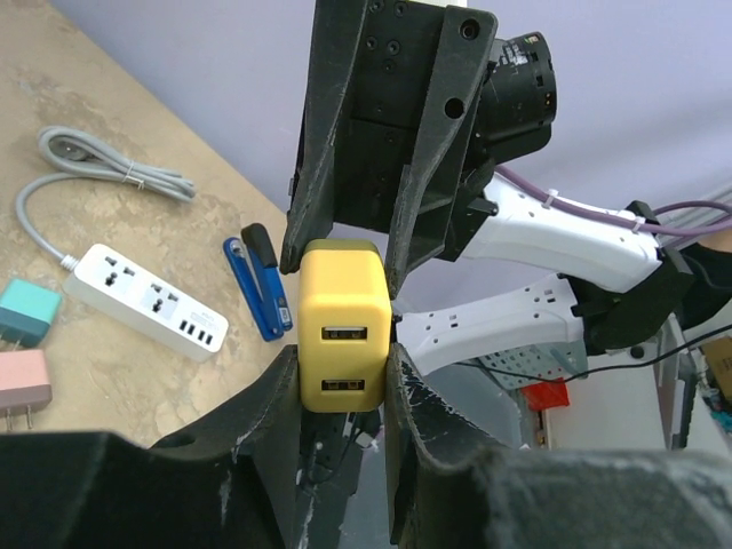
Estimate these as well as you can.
If the teal adapter switched sides relative to the gripper, would it end up on the camera's left?
no

If I slice the image with a vertical cut through the gripper, which piece, left or right, would not contain the teal adapter?
right

If a photographer sorted just the teal adapter and the yellow plug into near and far layers, would the teal adapter go in the foreground or the background?
the background

